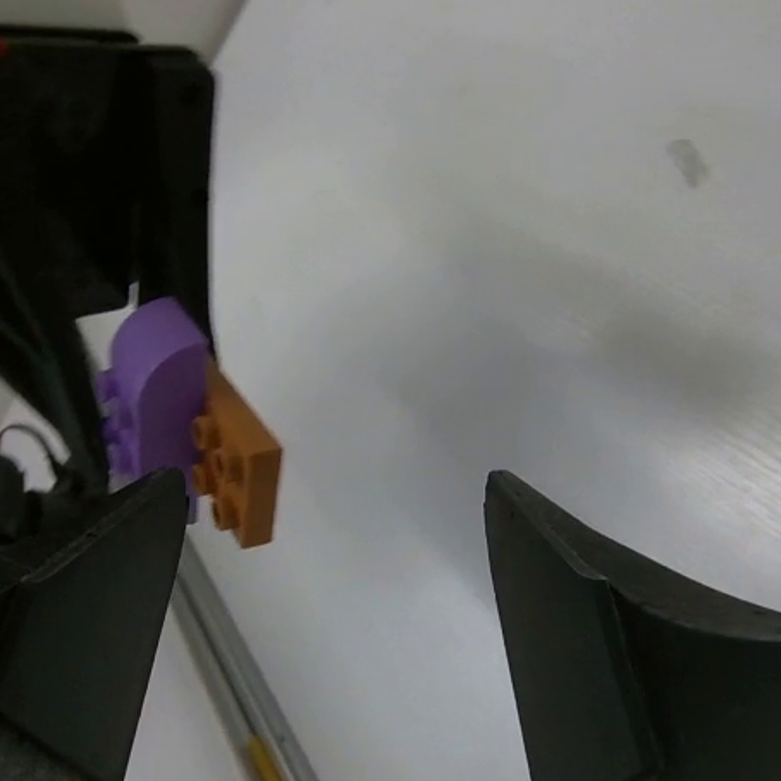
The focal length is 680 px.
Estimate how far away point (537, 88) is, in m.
0.41
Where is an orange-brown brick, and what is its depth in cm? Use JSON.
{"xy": [243, 453], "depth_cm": 16.9}
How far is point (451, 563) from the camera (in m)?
0.36
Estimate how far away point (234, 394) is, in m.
0.19
